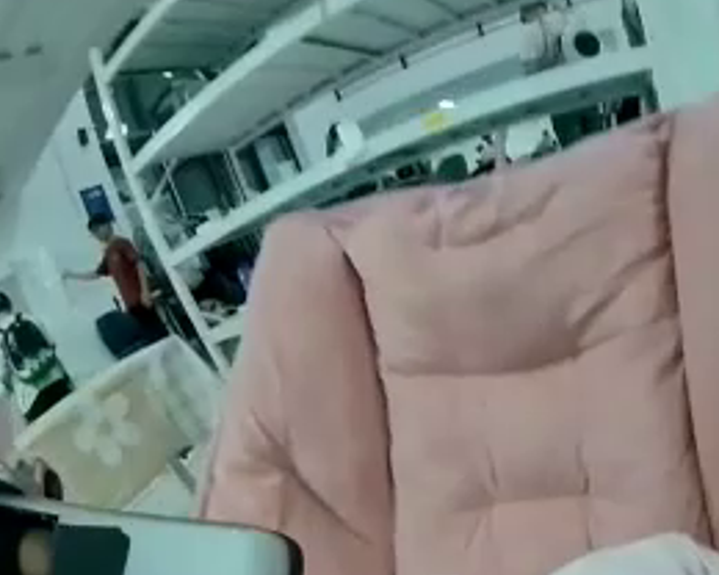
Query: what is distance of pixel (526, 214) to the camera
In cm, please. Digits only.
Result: 38.0
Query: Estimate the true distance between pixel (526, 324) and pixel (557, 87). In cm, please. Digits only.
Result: 80.3
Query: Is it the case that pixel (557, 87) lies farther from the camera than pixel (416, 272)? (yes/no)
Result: yes
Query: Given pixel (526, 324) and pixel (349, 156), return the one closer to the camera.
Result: pixel (526, 324)
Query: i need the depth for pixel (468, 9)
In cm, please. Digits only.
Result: 140.3
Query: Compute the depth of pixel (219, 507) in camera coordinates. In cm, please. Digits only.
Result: 42.5
